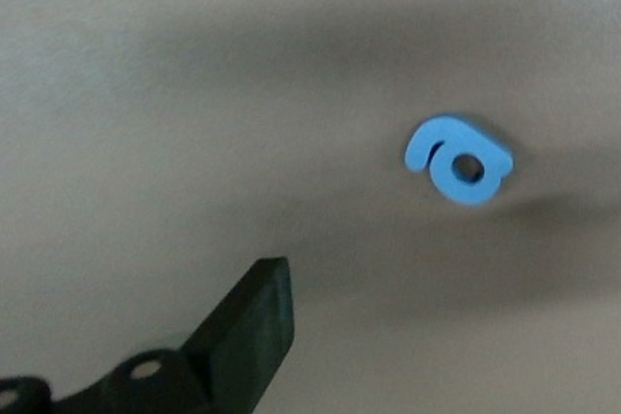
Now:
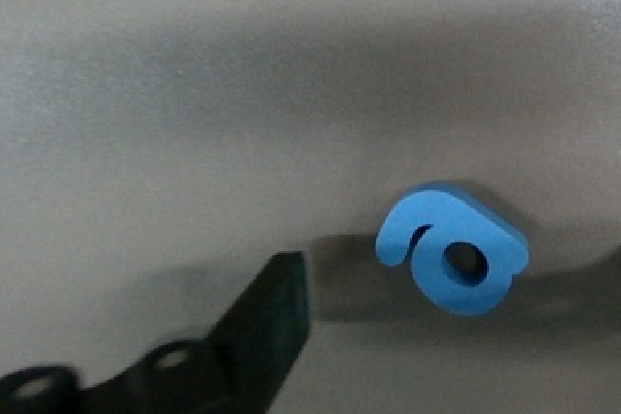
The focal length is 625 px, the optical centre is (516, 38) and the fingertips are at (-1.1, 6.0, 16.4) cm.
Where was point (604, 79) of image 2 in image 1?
[567, 40]
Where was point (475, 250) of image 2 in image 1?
[476, 159]
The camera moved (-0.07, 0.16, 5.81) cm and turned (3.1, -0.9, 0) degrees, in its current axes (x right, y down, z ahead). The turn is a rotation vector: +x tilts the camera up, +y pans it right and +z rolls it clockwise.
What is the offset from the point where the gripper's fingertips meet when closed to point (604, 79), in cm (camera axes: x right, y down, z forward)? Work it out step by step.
In image 1: (567, 40)
Lens distortion: small
Corrected for the turn = (567, 40) rotated by (-3.1, 0.9, 0) degrees = (577, 74)
Disparity in x = 577 - 604 = -27 px
Pixels from centre = 577 - 516 = 61 px
Depth = (focal length * move right - pixels from centre * move ahead) / disparity = (625 * (-0.07) - 61 * 5.81) / (-27) = (-43.75 - 354.41) / (-27) = -398.16 / (-27) = 14.7 cm
Right of the camera = (x - centre x) * depth / focal length = (604 - 516) * 14.7 / 625 = 2.1 cm
Down from the camera = (y - centre y) * depth / focal length = (79 - 38) * 14.7 / 625 = 1.0 cm
From the fingertips = (right, down, depth) - fingertips = (2.1, 1.0, 14.7) - (-1.1, 6.0, 16.4) = (3.2, -5.0, -1.7) cm
If I closed now, would that point be between the fingertips? no
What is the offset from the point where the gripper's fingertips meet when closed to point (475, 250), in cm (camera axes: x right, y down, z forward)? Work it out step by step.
In image 1: (476, 159)
Lens distortion: small
Corrected for the turn = (476, 159) rotated by (-3.1, 0.9, 0) degrees = (485, 194)
Disparity in y = 194 - 250 = -56 px
Pixels from centre = 194 - 38 = 156 px
Depth = (focal length * move down - pixels from centre * move ahead) / disparity = (625 * 0.16 - 156 * 5.81) / (-56) = (100 - 906.36) / (-56) = -806.36 / (-56) = 14.4 cm
Right of the camera = (x - centre x) * depth / focal length = (475 - 516) * 14.4 / 625 = -0.9 cm
Down from the camera = (y - centre y) * depth / focal length = (250 - 38) * 14.4 / 625 = 4.9 cm
From the fingertips = (right, down, depth) - fingertips = (-0.9, 4.9, 14.4) - (-1.1, 6.0, 16.4) = (0.2, -1.1, -2.0) cm
If I closed now, would that point be between the fingertips? maybe
